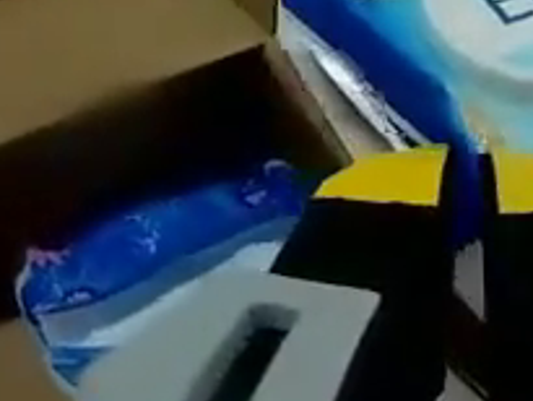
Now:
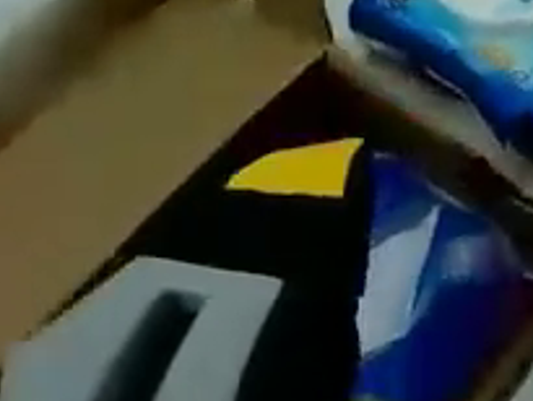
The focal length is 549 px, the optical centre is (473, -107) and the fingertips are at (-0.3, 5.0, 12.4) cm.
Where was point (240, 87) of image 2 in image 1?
[170, 48]
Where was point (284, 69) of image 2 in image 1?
[218, 45]
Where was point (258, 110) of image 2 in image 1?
[180, 72]
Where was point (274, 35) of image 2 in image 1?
[226, 15]
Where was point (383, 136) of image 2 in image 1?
[293, 144]
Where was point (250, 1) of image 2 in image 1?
out of view
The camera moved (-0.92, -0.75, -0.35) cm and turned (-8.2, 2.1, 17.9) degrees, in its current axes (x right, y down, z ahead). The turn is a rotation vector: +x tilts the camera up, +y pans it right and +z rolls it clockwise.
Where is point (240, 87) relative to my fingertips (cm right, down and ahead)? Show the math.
In image 1: (170, 48)
Lens distortion: too large to triangulate
Depth ≈ 16.8 cm
Right of the camera ≈ -8.0 cm
Down from the camera ≈ 6.6 cm
Offset = (right, down, depth) − fingertips = (-8.0, 6.6, 16.8) − (-0.3, 5.0, 12.4) = (-7.7, 1.6, 4.4) cm
Between the fingers? no
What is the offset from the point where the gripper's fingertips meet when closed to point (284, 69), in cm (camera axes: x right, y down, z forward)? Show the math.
In image 1: (218, 45)
Lens distortion: too large to triangulate
Depth ≈ 16.8 cm
Right of the camera ≈ -6.3 cm
Down from the camera ≈ 5.8 cm
Offset = (right, down, depth) − fingertips = (-6.3, 5.8, 16.8) − (-0.3, 5.0, 12.4) = (-6.0, 0.8, 4.4) cm
Between the fingers? no
